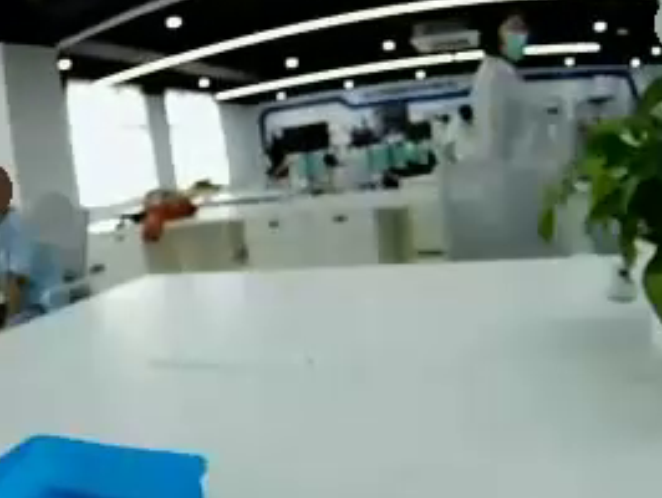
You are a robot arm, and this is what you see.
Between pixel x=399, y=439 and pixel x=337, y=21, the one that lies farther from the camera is pixel x=337, y=21.
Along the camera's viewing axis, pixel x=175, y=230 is 3.2 m out.
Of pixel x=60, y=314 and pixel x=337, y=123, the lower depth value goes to pixel x=60, y=314.
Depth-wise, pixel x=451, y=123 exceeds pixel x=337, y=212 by 2.3 m.
